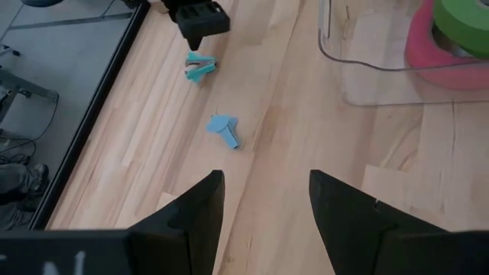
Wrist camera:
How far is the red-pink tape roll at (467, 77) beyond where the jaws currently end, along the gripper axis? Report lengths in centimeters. ~15.6 cm
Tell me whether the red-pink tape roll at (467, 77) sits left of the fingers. nope
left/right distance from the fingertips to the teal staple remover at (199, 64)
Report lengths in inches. 3.7 in left
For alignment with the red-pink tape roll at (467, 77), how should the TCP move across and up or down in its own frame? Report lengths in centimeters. 21.1 cm right / 3.0 cm up
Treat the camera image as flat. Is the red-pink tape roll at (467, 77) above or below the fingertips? above
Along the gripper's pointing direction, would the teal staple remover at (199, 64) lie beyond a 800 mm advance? nope
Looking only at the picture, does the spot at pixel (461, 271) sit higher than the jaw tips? nope
